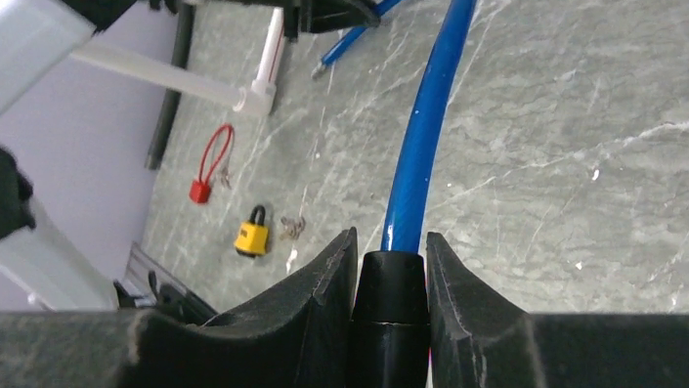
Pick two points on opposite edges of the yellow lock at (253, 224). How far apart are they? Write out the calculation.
Actual size ≈ 7.0 cm
Edges: (248, 256), (256, 206)
Size in the image = √((256 - 248)² + (256 - 206)²) = 51 px
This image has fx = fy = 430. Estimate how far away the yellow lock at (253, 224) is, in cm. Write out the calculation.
Distance = focal length · actual size / size in the image = 430 · 7.0 / 51 = 59.0 cm
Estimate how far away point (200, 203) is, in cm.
71.0
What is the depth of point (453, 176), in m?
0.393
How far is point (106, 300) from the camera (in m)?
0.549
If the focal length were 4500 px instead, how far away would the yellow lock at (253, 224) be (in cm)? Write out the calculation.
Distance = focal length · actual size / size in the image = 4500 · 7.0 / 51 = 617.6 cm
